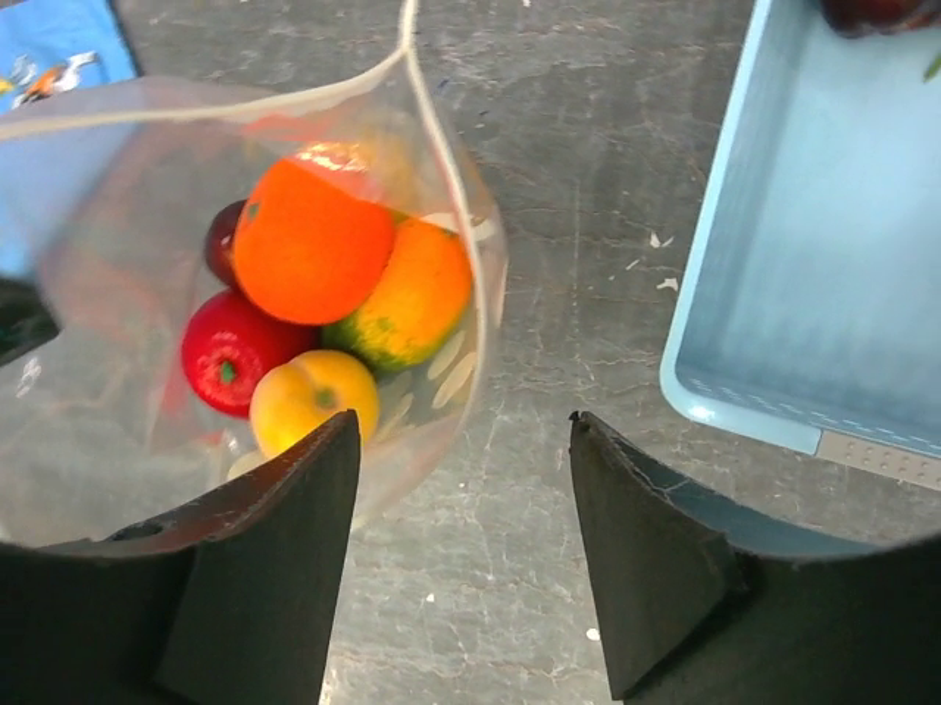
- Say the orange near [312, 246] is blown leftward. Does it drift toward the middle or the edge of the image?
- The edge.
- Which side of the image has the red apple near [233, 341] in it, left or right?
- Left.
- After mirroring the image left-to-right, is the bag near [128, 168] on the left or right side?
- Right.
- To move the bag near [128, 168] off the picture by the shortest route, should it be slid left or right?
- Left.
